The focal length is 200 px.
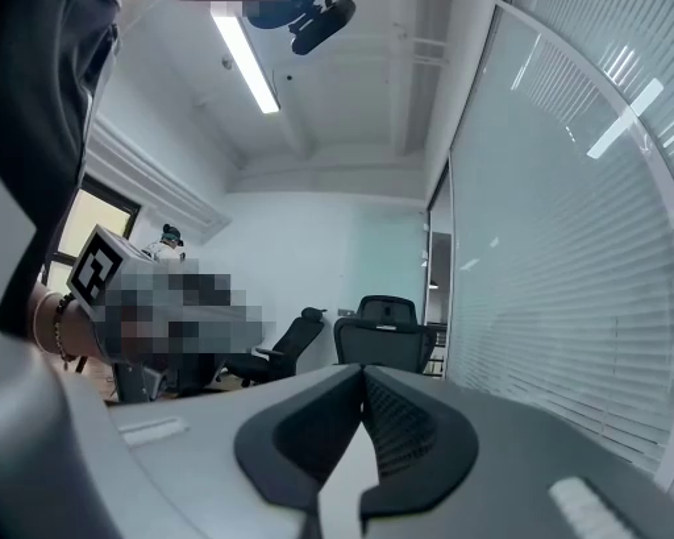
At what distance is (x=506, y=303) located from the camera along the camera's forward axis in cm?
55.4

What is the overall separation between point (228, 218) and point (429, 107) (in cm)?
327.5

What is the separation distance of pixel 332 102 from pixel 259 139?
1370 mm

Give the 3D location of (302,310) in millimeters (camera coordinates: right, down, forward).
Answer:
(-402, 463, 2229)

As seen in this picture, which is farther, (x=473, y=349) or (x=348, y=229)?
(x=348, y=229)

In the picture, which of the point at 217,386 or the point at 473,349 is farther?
the point at 217,386

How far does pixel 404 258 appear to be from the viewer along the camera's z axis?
215.7 centimetres

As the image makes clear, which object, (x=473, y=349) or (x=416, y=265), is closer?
(x=473, y=349)

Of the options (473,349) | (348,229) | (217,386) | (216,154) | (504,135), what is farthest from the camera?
(216,154)

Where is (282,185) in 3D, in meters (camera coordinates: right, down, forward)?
(-0.865, -1.299, 2.923)

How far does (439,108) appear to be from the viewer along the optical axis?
1579 millimetres

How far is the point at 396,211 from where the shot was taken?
2.30 metres

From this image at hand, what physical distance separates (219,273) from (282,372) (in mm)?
1922

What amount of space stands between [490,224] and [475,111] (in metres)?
0.73

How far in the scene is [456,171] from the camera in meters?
1.17

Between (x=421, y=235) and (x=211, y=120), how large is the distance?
3.51 metres

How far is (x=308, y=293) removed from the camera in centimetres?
235.6

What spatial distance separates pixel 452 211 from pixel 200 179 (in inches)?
135.94

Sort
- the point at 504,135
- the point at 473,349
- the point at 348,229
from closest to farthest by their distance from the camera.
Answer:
the point at 504,135 → the point at 473,349 → the point at 348,229

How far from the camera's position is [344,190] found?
2625 millimetres

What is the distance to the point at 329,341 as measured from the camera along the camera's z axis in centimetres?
213.2

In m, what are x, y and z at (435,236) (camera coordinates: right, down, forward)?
(1.159, -0.398, 2.147)

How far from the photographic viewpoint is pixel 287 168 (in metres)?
2.98
